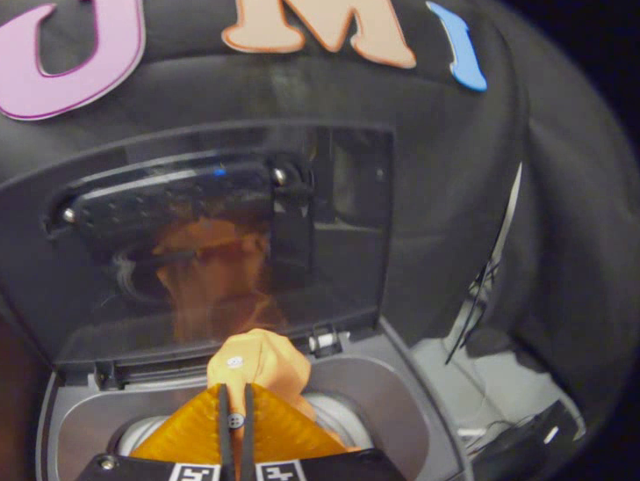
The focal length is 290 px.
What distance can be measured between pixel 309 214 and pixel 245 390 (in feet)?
0.538

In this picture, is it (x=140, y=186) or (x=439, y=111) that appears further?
(x=439, y=111)

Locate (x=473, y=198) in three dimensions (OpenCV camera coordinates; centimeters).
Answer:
(40.7, -13.2, 66.4)

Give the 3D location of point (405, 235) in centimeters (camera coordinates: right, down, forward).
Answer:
(19.1, -1.7, 62.2)

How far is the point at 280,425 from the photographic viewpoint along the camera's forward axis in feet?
0.283

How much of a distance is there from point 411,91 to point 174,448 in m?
0.604

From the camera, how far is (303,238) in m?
0.246

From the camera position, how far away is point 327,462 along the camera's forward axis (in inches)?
2.26

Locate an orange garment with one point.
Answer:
(262, 362)

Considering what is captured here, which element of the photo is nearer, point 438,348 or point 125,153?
point 125,153

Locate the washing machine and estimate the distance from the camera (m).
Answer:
(375, 399), 0.239 m

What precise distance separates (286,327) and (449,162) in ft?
1.751

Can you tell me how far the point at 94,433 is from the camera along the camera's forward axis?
140 millimetres

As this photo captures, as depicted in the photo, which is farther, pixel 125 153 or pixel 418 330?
pixel 418 330

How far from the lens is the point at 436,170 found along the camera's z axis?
0.568m

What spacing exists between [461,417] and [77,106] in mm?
1408

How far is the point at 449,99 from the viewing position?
49.4 cm

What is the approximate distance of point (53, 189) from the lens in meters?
0.134

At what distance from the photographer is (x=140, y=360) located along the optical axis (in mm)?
201
